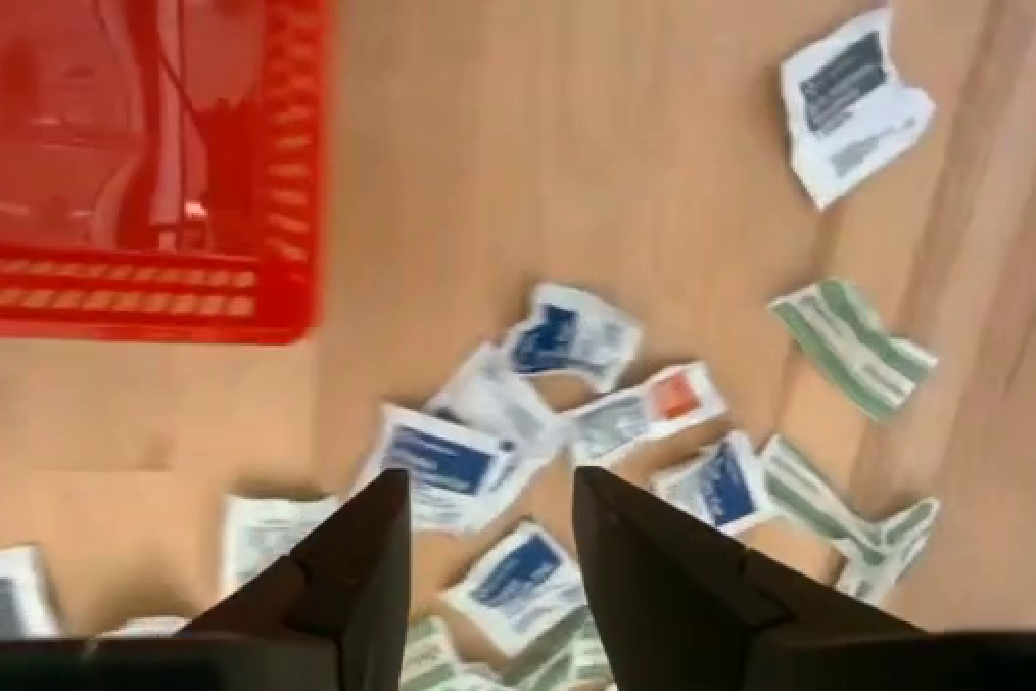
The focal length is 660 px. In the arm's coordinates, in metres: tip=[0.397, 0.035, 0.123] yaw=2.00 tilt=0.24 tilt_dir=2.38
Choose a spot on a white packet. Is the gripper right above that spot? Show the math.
White packet: at (859, 115)
Where the gripper would land: (377, 339)
Gap right in the image ≈ 0.173 m
Gap up in the image ≈ 0.076 m
Image right, in the arm's axes = (cos(yaw), sin(yaw)) = (cos(2.00), sin(2.00)) = (-0.416, 0.909)
Image up, in the arm's axes = (-sin(yaw), cos(yaw)) = (-0.909, -0.416)
Move = gap right · image right + gap up · image up = 0.173 · (-0.416, 0.909) + 0.076 · (-0.909, -0.416) = (-0.141, 0.126) m
Target = tip + move = (0.397, 0.035) + (-0.141, 0.126) = (0.256, 0.161) m
Length of the move = √((-0.141)² + 0.126²) = 0.189 m
Lined up (within 0.02 m)? 0.189 ≥ 0.02, so no
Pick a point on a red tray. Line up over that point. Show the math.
Red tray: at (45, 172)
Where the gripper would land: (377, 339)
Gap right in the image ≈ -0.096 m
Gap up in the image ≈ 0.054 m
Image right, in the arm's axes = (cos(yaw), sin(yaw)) = (cos(2.00), sin(2.00)) = (-0.416, 0.909)
Image up, in the arm's axes = (-sin(yaw), cos(yaw)) = (-0.909, -0.416)
Move = gap right · image right + gap up · image up = -0.096 · (-0.416, 0.909) + 0.054 · (-0.909, -0.416) = (-0.009, -0.110) m
Target = tip + move = (0.397, 0.035) + (-0.009, -0.110) = (0.388, -0.075) m
Length of the move = √((-0.009)² + (-0.110)²) = 0.110 m
Lined up before moving (within 0.02 m)? 0.110 ≥ 0.02, so no
